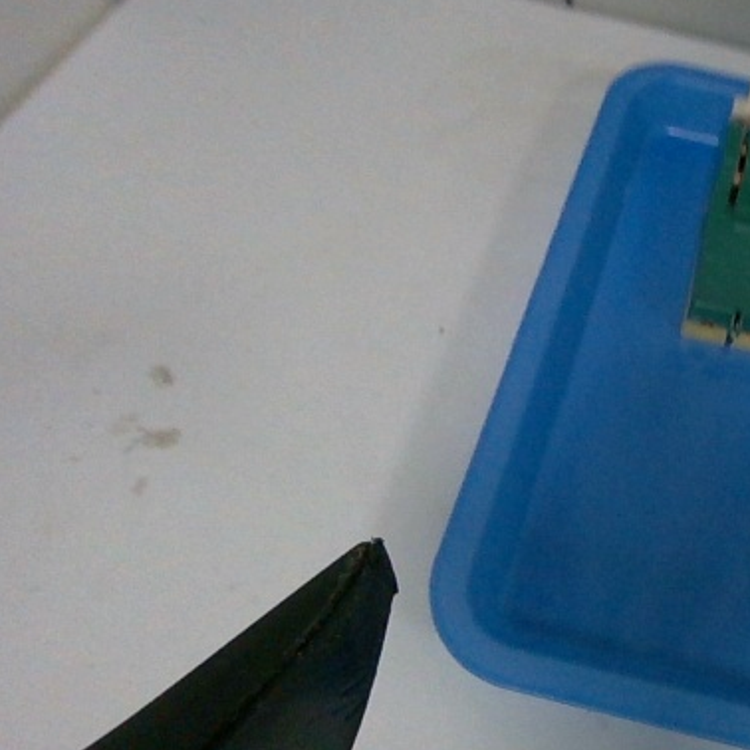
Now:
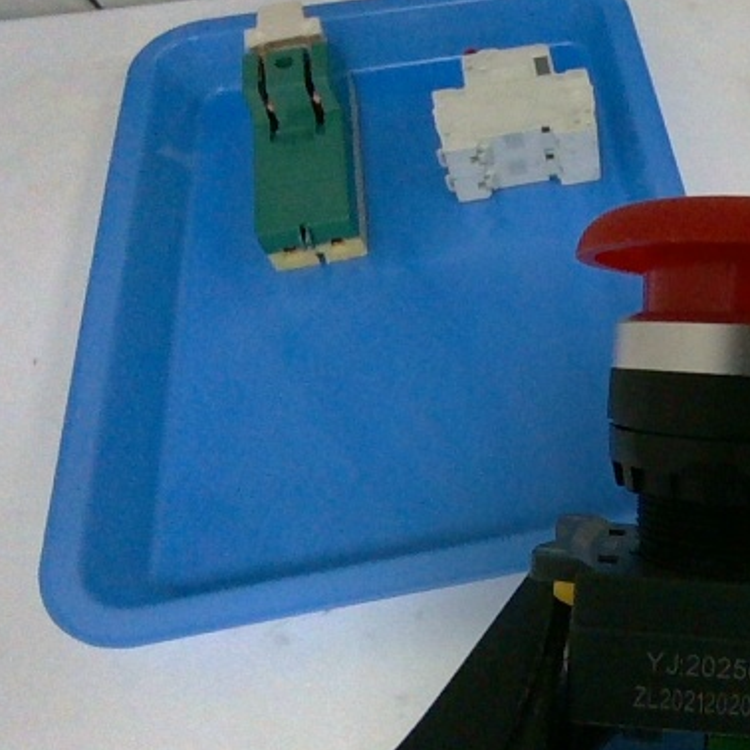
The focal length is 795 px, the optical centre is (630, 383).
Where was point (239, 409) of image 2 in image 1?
[615, 460]
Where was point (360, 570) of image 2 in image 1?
[731, 703]
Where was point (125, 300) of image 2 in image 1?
[560, 318]
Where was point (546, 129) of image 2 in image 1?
out of view
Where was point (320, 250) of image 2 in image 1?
[732, 335]
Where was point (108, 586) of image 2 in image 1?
[482, 602]
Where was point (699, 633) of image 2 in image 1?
moved
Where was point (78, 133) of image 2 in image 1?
[528, 121]
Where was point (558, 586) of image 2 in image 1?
on the gripper
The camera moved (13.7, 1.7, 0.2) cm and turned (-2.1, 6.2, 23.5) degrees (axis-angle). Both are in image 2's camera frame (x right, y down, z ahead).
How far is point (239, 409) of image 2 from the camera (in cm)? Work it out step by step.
In image 1: (615, 460)
Lens distortion: small
Without the rotation = (615, 460) rotated by (2.1, -6.2, -23.5) degrees = (557, 449)
Disparity in x = 557 - 239 = 318 px
Pixels from centre = 557 - 630 = -73 px
Depth = (focal length * move right - pixels from centre * move ahead) / disparity = (795 * 13.7 - (-73) * 0.2) / 318 = (10891.5 - (-14.6)) / 318 = 10906.1 / 318 = 34.3 cm
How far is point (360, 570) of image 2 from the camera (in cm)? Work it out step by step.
In image 1: (731, 703)
Lens distortion: small
Without the rotation = (731, 703) rotated by (2.1, -6.2, -23.5) degrees = (756, 618)
Disparity in x = 756 - 360 = 396 px
Pixels from centre = 756 - 630 = 126 px
Depth = (focal length * move right - pixels from centre * move ahead) / disparity = (795 * 13.7 - 126 * 0.2) / 396 = (10891.5 - 25.2) / 396 = 10866.3 / 396 = 27.4 cm
